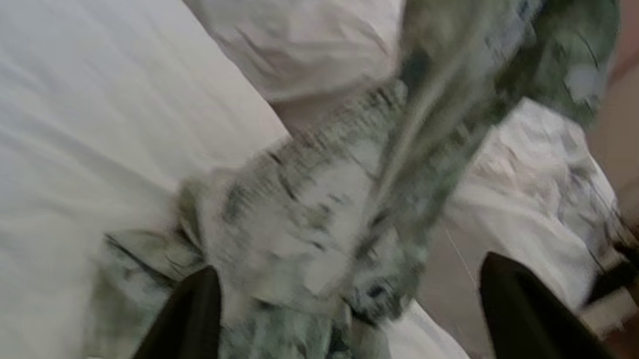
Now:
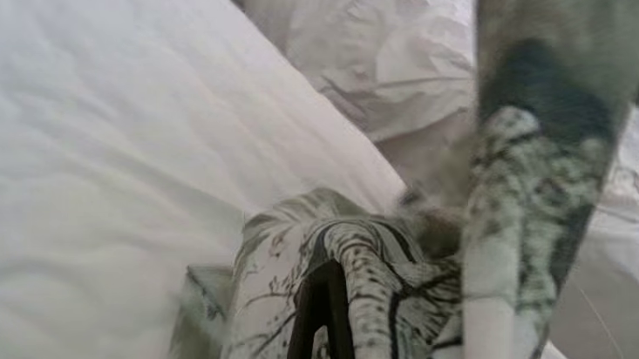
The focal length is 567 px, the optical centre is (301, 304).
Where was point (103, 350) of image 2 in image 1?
[33, 305]
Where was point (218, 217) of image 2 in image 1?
[133, 187]
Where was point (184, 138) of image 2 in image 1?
[102, 110]
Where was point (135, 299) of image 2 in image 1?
[59, 261]
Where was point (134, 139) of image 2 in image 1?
[55, 110]
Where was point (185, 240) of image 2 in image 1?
[103, 209]
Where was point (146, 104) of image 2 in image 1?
[65, 74]
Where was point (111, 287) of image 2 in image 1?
[38, 250]
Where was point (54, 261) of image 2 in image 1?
out of view
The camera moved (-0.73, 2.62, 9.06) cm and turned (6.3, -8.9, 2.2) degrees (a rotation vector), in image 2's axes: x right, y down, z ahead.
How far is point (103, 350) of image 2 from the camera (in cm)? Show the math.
Match in image 1: (33, 305)
Lens distortion: small
Corrected for the turn = (33, 305) rotated by (-6.3, 8.9, -2.2) degrees = (134, 374)
Shift in x = 134 − 103 = 31 px
Pixels from centre = 134 − 301 = -167 px
Depth = (focal length × move right − pixels from centre × move ahead) ÷ shift = (567 × (-0.73) − (-167) × 9.06) ÷ 31 = (-413.91 − (-1513.02)) ÷ 31 = 1099.11 ÷ 31 = 35.5 cm
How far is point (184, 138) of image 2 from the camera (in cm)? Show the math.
Match in image 1: (102, 110)
Lens distortion: small
Corrected for the turn = (102, 110) rotated by (-6.3, 8.9, -2.2) degrees = (195, 189)
Shift in y = 189 − 138 = 51 px
Pixels from centre = 189 − 304 = -115 px
Depth = (focal length × move down − pixels from centre × move ahead) ÷ shift = (567 × 2.62 − (-115) × 9.06) ÷ 51 = (1485.54 − (-1041.9)) ÷ 51 = 2527.44 ÷ 51 = 49.6 cm
